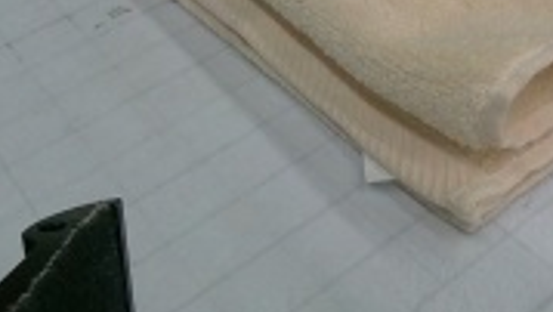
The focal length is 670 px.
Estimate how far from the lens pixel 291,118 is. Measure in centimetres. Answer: About 20.9cm.
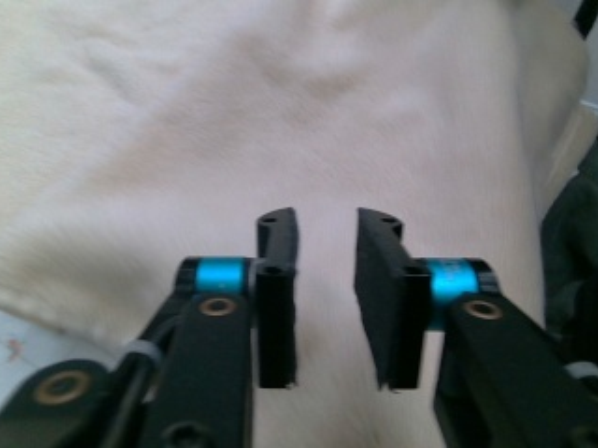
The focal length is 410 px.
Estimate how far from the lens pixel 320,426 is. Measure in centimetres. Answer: About 15.4cm.
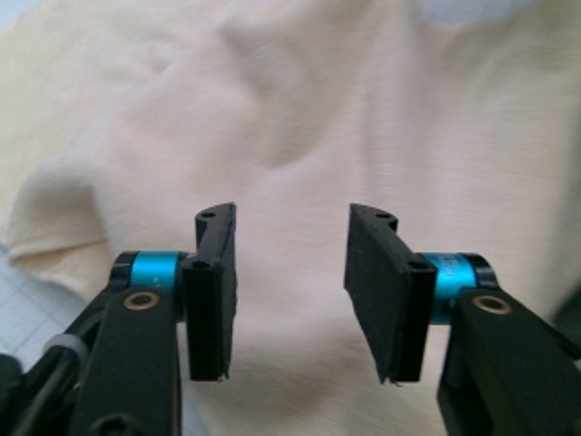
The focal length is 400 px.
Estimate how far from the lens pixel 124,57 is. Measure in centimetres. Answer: About 28.4cm.
